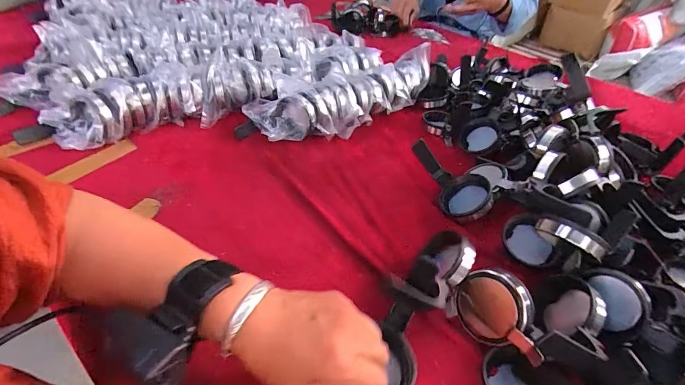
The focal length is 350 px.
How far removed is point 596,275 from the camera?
0.364 meters

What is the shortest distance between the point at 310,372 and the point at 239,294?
2.90 inches

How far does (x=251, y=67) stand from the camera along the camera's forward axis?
63.9 cm

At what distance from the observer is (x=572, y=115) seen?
21.15 inches

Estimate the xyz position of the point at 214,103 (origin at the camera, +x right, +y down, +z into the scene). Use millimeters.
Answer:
(-221, -154, 611)

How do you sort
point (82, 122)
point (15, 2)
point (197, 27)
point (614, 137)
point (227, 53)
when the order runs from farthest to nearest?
1. point (15, 2)
2. point (197, 27)
3. point (227, 53)
4. point (614, 137)
5. point (82, 122)

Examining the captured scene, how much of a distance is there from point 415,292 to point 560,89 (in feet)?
1.660

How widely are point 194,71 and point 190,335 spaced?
0.512 m

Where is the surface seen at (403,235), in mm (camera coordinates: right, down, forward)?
(76, 53, 443)

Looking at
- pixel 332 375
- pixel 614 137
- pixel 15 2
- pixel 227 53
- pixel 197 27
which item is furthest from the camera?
pixel 15 2

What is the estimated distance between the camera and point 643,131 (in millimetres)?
885

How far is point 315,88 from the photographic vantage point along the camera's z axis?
59.8 centimetres

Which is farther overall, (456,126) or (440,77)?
(440,77)

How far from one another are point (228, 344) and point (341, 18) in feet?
3.929

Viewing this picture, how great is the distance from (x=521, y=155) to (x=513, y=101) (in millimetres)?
149

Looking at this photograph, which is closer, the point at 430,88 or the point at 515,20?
the point at 430,88

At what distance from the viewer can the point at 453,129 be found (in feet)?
2.142

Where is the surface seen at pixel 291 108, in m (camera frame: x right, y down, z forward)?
(-0.085, -0.139, 0.585)

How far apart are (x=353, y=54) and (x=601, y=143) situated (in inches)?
18.57

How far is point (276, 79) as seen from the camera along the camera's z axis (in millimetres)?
621

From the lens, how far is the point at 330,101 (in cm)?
60.0

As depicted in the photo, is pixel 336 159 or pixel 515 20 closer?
pixel 336 159

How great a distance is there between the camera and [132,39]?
70.7 centimetres
